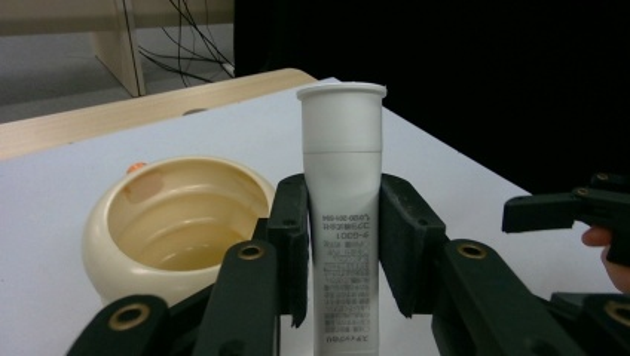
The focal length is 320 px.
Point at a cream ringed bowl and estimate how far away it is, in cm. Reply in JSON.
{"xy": [174, 223], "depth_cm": 21.9}
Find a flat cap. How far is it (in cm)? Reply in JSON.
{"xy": [342, 120], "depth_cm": 8.6}
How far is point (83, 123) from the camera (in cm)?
38.9
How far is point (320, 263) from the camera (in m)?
0.09
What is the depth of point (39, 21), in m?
1.25
